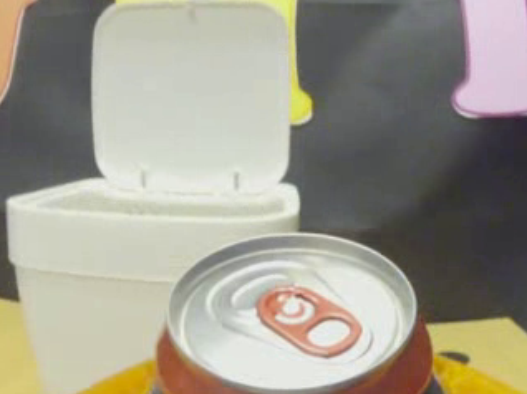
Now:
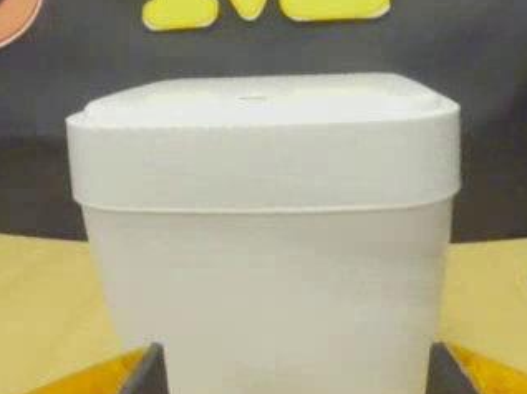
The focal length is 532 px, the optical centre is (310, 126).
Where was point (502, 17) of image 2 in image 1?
[412, 127]
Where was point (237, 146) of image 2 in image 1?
[117, 244]
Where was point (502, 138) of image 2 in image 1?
[411, 236]
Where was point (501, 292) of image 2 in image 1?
hidden
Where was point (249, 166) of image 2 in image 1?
[125, 259]
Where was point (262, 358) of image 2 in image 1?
out of view
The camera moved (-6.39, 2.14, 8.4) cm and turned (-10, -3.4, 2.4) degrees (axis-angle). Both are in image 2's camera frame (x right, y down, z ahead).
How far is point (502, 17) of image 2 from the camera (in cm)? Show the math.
Same point in image 1: (412, 127)
Lens distortion: too large to triangulate
Depth ≈ 65.2 cm
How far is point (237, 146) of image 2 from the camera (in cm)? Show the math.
Same point in image 1: (117, 244)
Lens distortion: too large to triangulate
Depth ≈ 22.9 cm
